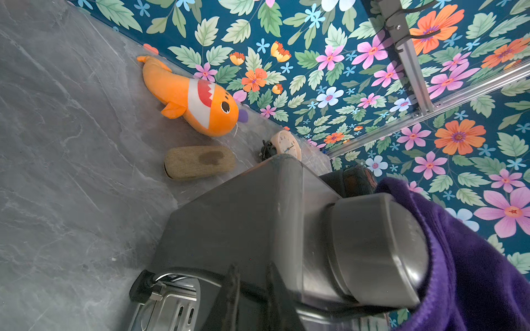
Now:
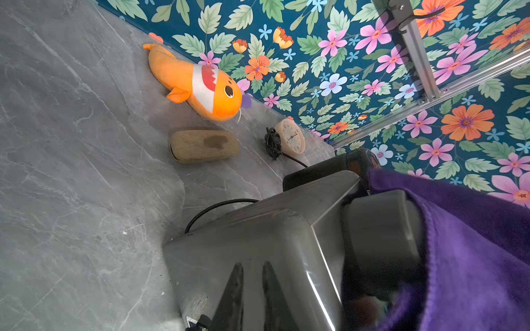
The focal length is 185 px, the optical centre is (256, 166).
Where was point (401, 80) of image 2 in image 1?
[396, 94]
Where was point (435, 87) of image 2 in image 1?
[429, 101]
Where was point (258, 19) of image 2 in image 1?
[256, 33]
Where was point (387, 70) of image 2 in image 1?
[382, 85]
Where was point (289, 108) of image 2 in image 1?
[286, 119]
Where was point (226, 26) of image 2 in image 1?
[223, 39]
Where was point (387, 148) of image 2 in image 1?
[382, 159]
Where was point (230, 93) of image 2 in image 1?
[227, 108]
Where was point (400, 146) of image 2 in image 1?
[395, 157]
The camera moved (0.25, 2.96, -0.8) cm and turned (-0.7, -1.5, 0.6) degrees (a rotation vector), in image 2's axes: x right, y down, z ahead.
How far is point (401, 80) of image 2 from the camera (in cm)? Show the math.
In image 1: (396, 94)
Lens distortion: small
Without the rotation = (396, 94) rotated by (0.7, 1.5, -0.6) degrees = (404, 88)
Disparity in y = 88 - 80 = 8 px, too small to triangulate
Estimated depth: about 63.5 cm
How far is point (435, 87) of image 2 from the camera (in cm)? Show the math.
In image 1: (429, 101)
Lens distortion: small
Without the rotation = (429, 101) rotated by (0.7, 1.5, -0.6) degrees = (438, 95)
Disparity in y = 95 - 87 = 8 px, too small to triangulate
Estimated depth: about 63.6 cm
